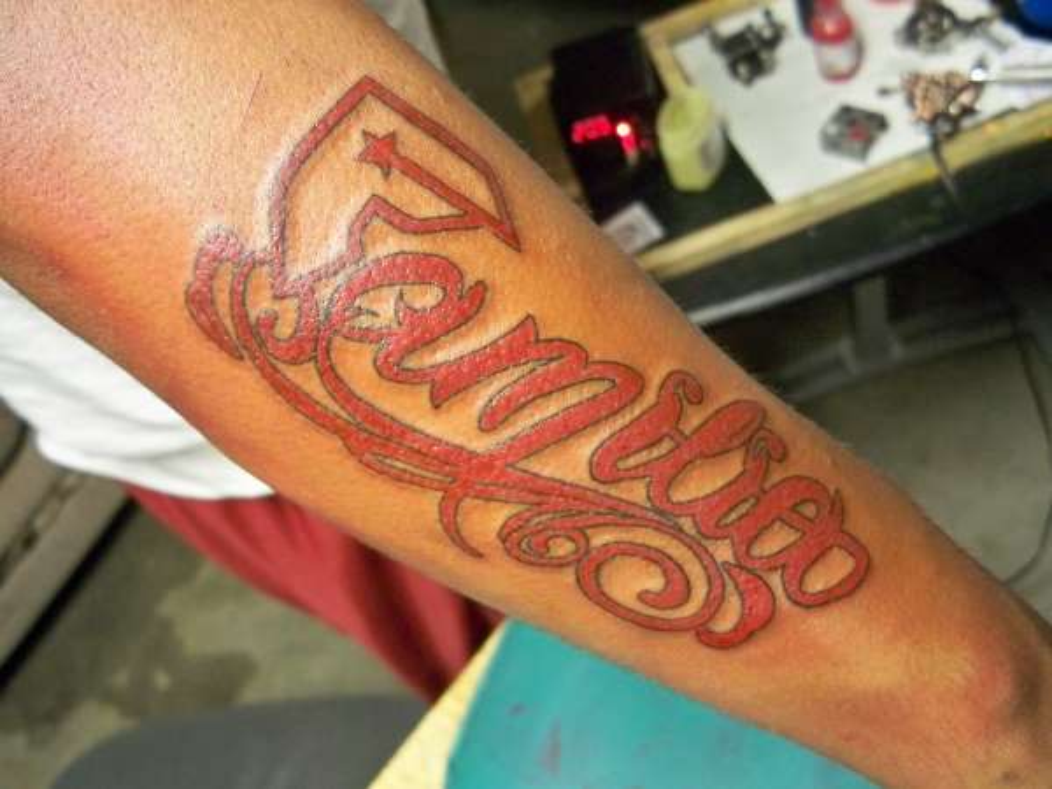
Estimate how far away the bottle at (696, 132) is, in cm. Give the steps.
Opposite edges: (675, 87), (709, 188)
Real size across the line of sight ≈ 8.9 cm
Size in the image = sqrt((709 - 675)^2 + (188 - 87)^2) = 107 px
Focal length ≈ 1120 px
Depth = focal length * real size / size in the image = 1120 * 8.9 / 107 = 93.2 cm
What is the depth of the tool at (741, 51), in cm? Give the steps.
Opposite edges: (721, 59), (782, 22)
Real size across the line of sight ≈ 6.7 cm
Size in the image = sqrt((782 - 721)^2 + (59 - 22)^2) = 71 px
Depth = focal length * real size / size in the image = 1120 * 6.7 / 71 = 105.7 cm
